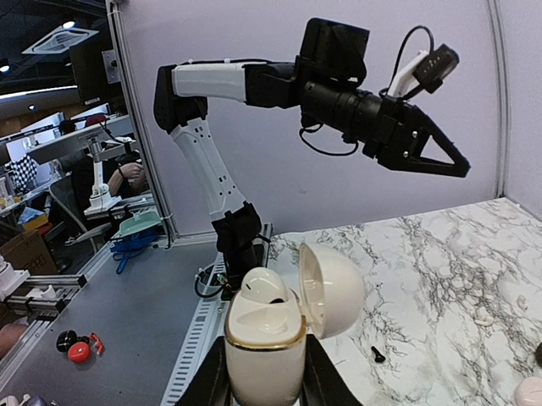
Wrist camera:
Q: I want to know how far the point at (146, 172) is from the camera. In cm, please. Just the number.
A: 76.6
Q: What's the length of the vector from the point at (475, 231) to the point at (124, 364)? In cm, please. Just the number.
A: 77.5
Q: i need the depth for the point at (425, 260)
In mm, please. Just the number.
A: 518
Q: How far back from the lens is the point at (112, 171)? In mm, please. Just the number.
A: 1248
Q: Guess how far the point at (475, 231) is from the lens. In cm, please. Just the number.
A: 55.4
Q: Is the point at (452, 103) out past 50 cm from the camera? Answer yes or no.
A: Yes
